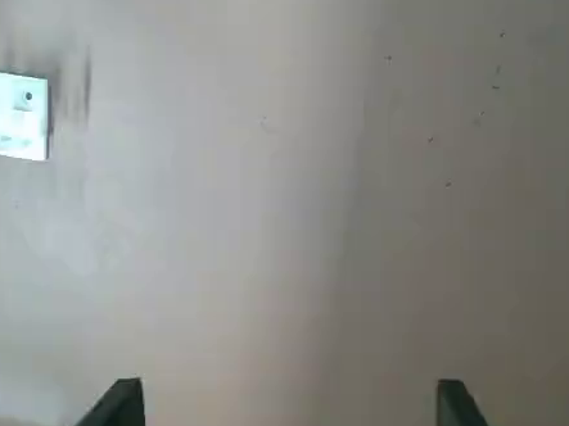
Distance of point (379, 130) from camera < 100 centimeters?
Yes
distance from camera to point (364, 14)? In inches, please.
Its depth is about 21.3 inches.
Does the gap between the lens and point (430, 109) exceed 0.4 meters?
Yes
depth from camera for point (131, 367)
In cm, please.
67.4 centimeters or so.
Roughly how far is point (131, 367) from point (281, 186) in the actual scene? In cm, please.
The distance is about 31.9 centimeters.
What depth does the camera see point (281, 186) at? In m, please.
It's 0.594 meters away.
